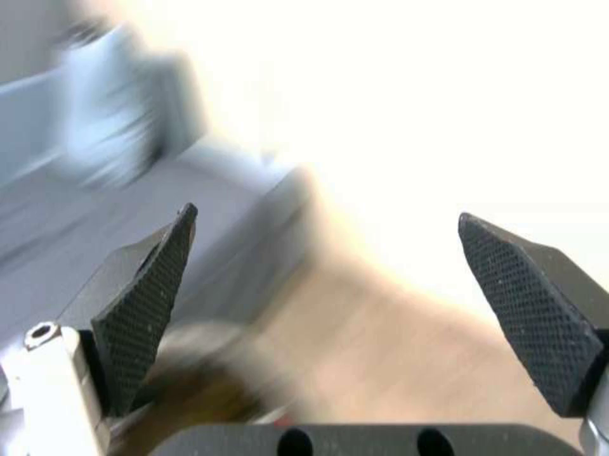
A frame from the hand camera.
How far does the spot at (x=482, y=266) lie from the point of view of this shot? Reply in plain English.
=> 109 mm or so.
From this vantage point, how far off is the spot at (x=592, y=379)? Reply in plain English.
=> Close to 71 mm.
Depth to the spot at (x=489, y=406), please. Reply in plain English.
=> Close to 698 mm.
Depth reading at the spot at (x=32, y=19)? Reply in plain English.
=> Estimated at 1366 mm.
So how far away from us is the spot at (x=261, y=244) in this picture? Reply in plain English.
=> Close to 901 mm.
What is the distance between the camera and the spot at (x=382, y=279)? Reply in plain English.
=> It's roughly 997 mm from the lens.
what's the real distance the spot at (x=489, y=406) to the spot at (x=382, y=279)
Reply in plain English.
=> Looks like 388 mm.
